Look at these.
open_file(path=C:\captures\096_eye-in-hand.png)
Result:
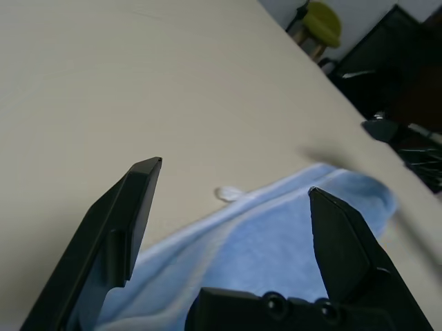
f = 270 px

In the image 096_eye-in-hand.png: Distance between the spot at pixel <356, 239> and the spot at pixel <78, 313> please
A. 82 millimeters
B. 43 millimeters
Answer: A. 82 millimeters
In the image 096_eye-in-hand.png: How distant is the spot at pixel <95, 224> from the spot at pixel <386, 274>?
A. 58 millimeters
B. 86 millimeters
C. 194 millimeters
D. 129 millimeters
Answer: B. 86 millimeters
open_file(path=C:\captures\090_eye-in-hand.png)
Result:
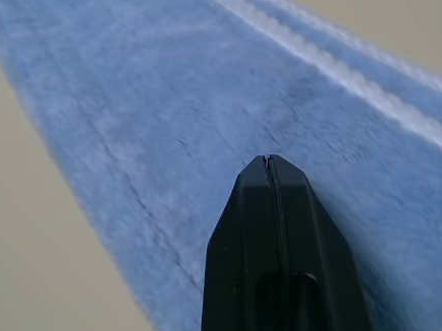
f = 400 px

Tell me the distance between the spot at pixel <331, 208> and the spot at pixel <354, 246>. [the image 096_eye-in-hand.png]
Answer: 21 millimeters.
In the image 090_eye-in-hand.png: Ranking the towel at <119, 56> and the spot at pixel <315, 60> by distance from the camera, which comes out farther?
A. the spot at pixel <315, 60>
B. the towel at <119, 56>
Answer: B. the towel at <119, 56>
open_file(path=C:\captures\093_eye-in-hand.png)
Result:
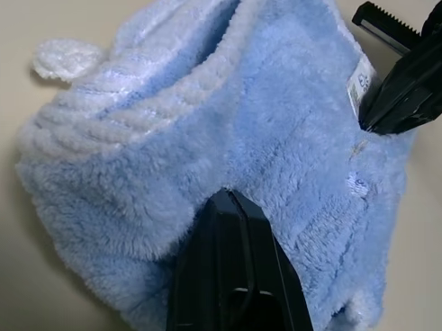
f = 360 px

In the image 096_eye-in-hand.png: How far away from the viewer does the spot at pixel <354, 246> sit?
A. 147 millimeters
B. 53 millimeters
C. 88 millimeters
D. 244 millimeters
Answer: C. 88 millimeters
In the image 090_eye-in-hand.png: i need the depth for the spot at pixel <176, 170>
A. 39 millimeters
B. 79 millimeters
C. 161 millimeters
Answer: C. 161 millimeters
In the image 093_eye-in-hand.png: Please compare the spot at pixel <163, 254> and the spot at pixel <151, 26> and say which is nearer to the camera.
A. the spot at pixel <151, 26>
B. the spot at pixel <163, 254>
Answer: B. the spot at pixel <163, 254>
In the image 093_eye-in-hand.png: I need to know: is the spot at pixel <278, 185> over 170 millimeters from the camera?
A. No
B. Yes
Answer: A. No
